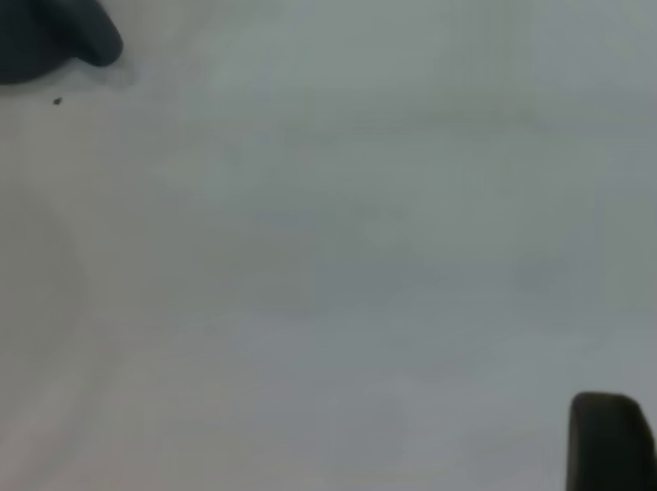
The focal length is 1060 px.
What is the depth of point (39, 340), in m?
0.455
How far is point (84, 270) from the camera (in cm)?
47.0
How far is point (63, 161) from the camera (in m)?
0.497
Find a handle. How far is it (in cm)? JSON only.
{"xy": [65, 7], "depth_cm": 48.1}
